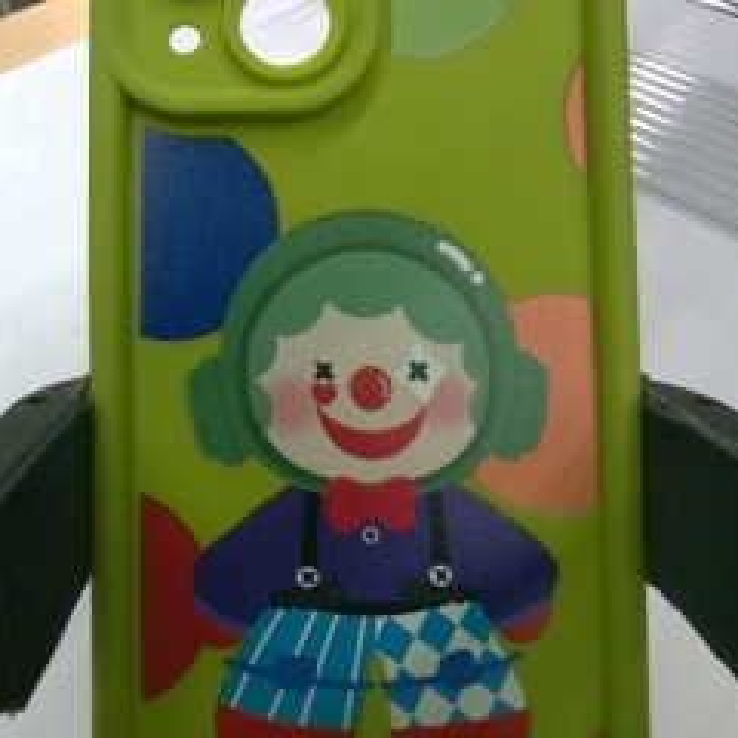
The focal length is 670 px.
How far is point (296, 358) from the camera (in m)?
0.083
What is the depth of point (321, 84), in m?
0.082
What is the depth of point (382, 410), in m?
0.083
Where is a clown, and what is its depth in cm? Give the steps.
Position in the image: (379, 582)
Opposite edges: (363, 213), (379, 693)
Size in pixels = sqrt((379 - 363)^2 + (693 - 213)^2) = 480 px
Actual size: about 5.8 cm
Distance = focal length * actual size / size in pixels = 670 * 5.8 / 480 = 8.1 cm
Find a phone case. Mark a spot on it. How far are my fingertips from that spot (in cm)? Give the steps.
Where the fingertips would meet: pixel (361, 413), depth: about 11.4 cm
Phone case: pixel (364, 361), depth: about 8.3 cm
Forward = object depth - fingertip depth = 8.3 - 11.4 = -3.1 cm
Right of the fingertips: about -0.2 cm
Down from the fingertips: about -0.8 cm
Total distance = sqrt(forward^2 + right^2 + down^2) = sqrt((-3.1)^2 + (-0.2)^2 + (-0.8)^2) = 3.2 cm
